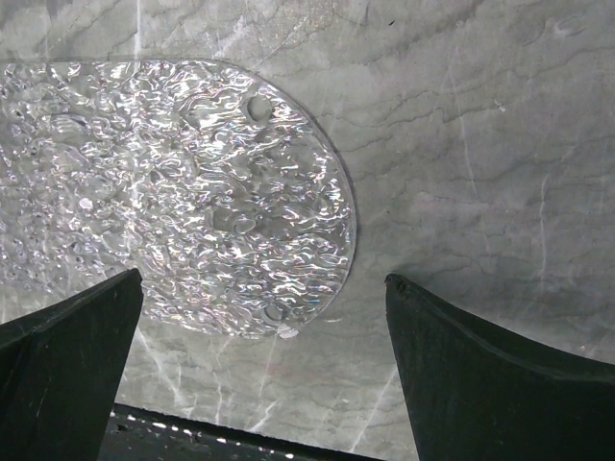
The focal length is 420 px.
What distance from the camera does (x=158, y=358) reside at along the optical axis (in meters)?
0.217

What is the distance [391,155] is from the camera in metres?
0.134

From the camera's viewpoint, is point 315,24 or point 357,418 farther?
point 357,418

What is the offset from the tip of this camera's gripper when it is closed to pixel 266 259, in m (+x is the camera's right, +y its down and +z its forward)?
(0.000, -0.006, 0.017)

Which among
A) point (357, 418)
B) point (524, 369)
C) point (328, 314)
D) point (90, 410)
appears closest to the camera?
point (524, 369)

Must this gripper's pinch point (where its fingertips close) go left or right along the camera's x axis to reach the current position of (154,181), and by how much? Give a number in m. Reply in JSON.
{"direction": "left", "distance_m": 0.045}

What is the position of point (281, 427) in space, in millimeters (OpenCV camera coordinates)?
(-14, 101, 212)

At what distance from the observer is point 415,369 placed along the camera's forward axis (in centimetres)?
11.7

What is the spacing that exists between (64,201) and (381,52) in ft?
0.502

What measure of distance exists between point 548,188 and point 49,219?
0.679ft

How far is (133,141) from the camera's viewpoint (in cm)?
16.0

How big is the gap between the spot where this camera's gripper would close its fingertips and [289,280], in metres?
0.021

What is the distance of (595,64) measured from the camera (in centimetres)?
11.0

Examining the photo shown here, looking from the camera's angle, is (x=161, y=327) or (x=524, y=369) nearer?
(x=524, y=369)

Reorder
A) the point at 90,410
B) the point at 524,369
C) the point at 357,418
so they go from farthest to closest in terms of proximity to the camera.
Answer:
1. the point at 357,418
2. the point at 90,410
3. the point at 524,369

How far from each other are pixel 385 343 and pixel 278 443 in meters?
0.097

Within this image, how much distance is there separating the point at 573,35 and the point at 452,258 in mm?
71

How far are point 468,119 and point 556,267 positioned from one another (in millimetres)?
55

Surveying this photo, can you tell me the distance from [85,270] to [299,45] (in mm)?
154

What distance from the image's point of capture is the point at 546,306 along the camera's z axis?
142mm

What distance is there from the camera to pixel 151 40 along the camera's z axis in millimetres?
139

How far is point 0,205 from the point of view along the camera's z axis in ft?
0.657

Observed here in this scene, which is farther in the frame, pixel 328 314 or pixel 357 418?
pixel 357 418

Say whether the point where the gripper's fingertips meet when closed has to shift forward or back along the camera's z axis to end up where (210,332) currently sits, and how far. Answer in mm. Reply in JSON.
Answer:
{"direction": "forward", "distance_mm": 46}

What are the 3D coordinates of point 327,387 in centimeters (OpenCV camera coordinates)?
(0.8, 7.1, 18.9)

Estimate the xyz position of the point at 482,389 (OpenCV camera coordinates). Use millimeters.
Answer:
(33, 30, 80)

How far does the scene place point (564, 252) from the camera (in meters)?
0.133
